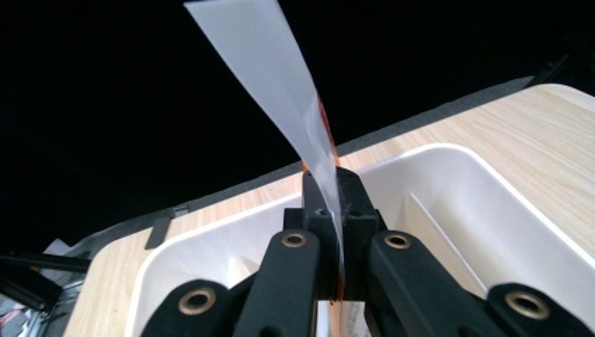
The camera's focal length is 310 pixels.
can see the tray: Y
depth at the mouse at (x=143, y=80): not in view
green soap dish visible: N
